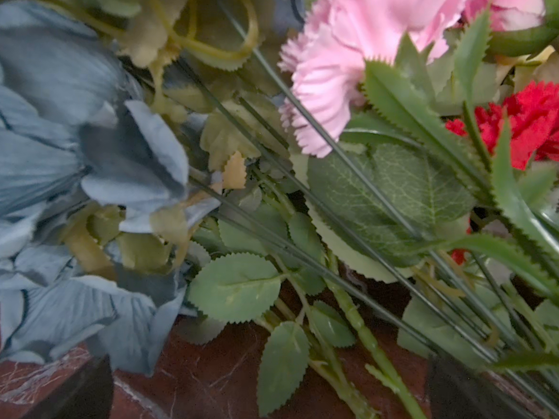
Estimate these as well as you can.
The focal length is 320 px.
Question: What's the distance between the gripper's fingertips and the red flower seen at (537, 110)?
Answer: The straight-line distance between the gripper tips and the red flower seen at (537, 110) is 11.5 cm.

